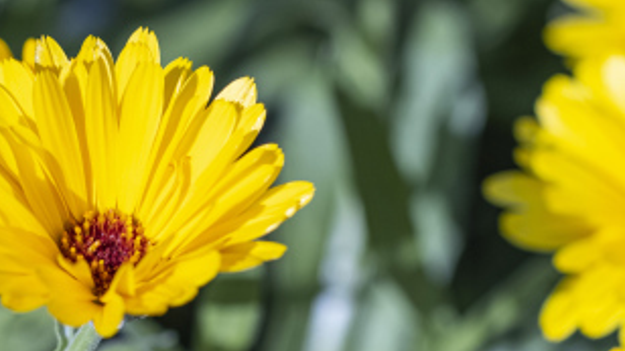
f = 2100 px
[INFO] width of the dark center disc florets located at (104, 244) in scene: 12 mm
